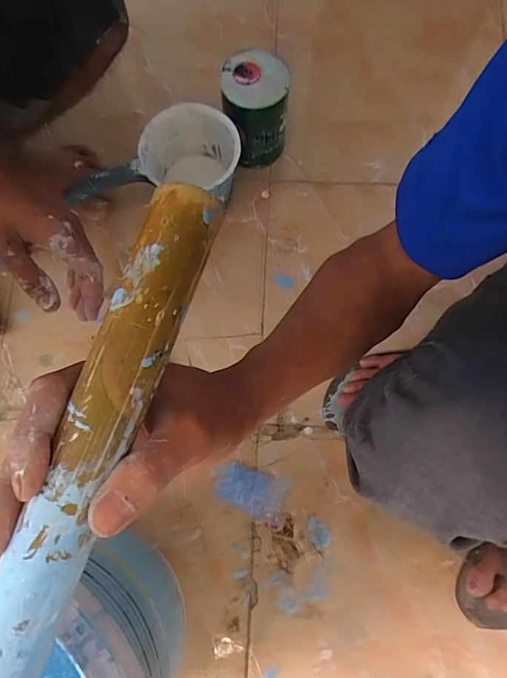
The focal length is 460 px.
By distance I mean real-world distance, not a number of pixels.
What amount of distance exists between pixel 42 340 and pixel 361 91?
0.706m

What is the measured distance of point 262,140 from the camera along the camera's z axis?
28.27 inches

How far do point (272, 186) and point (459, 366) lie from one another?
552mm

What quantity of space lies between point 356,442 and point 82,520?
200 mm

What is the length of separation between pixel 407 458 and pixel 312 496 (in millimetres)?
401

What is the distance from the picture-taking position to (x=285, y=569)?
2.030 feet

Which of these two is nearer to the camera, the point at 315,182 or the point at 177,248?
the point at 177,248

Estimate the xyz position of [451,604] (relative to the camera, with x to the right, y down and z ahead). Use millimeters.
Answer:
(265, 356, 605)

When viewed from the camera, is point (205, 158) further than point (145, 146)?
Yes

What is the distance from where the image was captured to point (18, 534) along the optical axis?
0.583 feet

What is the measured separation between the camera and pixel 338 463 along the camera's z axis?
66.1cm

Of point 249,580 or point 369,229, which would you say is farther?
point 369,229

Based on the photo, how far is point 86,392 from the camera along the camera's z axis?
7.38 inches

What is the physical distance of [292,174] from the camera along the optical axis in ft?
2.557

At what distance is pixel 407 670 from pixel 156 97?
3.109 ft

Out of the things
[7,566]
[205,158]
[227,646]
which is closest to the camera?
[7,566]

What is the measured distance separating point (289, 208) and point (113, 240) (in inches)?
12.07

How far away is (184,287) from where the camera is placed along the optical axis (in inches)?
8.04

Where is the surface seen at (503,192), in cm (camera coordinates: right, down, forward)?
(15.1, -8.8, 28.5)

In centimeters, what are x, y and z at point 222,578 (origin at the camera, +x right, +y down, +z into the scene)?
(-4.3, 32.8, 61.0)

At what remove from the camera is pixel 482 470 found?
25.4 cm

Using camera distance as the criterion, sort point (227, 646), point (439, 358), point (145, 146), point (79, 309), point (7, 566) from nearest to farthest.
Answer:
point (7, 566) → point (439, 358) → point (79, 309) → point (227, 646) → point (145, 146)

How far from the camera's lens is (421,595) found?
0.606 meters
